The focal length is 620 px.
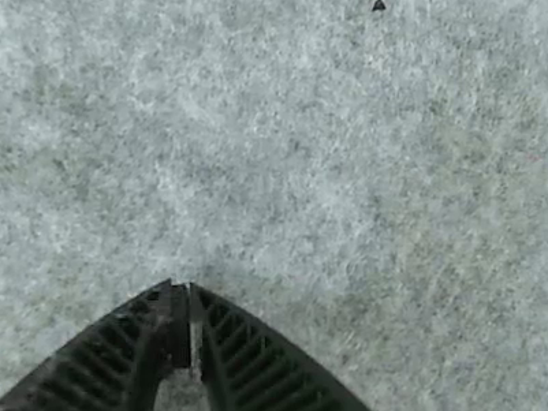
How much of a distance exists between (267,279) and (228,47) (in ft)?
0.171

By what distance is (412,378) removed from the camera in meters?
0.151

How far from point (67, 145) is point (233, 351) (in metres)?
0.055

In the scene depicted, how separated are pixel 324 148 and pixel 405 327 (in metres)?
0.047

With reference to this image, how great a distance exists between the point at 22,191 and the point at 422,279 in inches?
3.68

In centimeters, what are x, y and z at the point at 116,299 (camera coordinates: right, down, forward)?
(-3.3, 2.0, 12.9)

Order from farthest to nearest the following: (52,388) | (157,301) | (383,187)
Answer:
(383,187) > (157,301) > (52,388)

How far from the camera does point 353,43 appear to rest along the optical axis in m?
0.145

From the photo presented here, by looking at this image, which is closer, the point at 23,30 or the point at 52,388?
the point at 52,388

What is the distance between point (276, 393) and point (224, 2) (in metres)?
0.084

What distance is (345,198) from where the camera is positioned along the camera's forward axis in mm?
145

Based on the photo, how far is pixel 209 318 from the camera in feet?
0.394

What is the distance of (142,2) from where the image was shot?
131 millimetres

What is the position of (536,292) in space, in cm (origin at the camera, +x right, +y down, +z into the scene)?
(6.6, 2.2, 16.2)

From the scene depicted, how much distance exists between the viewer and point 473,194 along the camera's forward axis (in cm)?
15.6

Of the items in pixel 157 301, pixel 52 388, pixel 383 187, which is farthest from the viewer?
pixel 383 187

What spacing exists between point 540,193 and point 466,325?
39 mm

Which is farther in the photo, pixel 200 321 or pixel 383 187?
pixel 383 187

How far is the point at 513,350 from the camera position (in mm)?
160

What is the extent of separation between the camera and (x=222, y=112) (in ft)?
0.447

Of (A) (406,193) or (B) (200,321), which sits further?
(A) (406,193)

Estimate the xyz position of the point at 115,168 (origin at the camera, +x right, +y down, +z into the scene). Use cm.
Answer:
(-3.4, -0.8, 12.9)

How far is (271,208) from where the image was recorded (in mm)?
139
